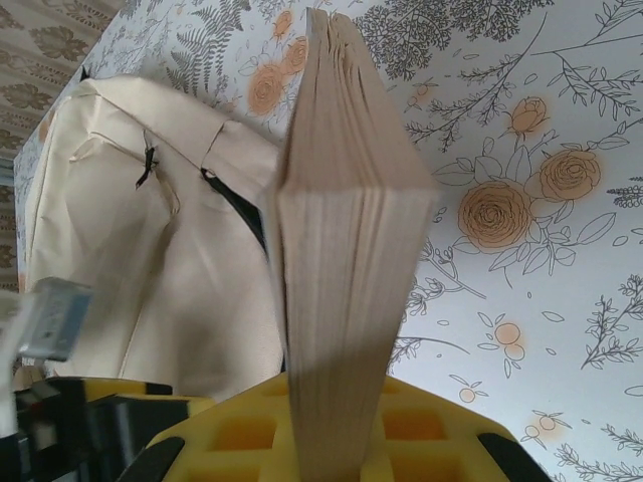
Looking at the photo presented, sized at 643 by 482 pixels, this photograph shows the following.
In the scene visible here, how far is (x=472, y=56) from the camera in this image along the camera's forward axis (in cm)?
23.2

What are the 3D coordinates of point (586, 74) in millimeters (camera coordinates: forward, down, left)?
(197, -84, -133)

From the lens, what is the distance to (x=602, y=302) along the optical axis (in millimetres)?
186

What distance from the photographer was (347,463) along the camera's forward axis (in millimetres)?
58

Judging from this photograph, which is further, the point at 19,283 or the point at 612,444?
the point at 19,283

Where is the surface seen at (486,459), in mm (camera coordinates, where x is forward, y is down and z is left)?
(56, 32, -23)

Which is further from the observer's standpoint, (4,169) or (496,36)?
(4,169)

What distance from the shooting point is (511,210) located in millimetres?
213

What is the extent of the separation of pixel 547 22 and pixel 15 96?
0.783m

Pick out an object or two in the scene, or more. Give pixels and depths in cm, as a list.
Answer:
- bag (131, 251): 35.0 cm
- book (342, 251): 4.8 cm

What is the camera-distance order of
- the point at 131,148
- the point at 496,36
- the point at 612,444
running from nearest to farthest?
the point at 612,444, the point at 496,36, the point at 131,148

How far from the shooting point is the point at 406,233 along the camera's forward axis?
0.159 feet

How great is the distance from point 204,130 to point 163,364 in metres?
0.200

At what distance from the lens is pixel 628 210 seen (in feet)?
0.599

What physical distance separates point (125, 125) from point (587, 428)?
432 millimetres

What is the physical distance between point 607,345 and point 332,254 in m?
0.196

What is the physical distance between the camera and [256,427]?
0.072 meters

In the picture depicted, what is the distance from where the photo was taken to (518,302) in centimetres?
20.8
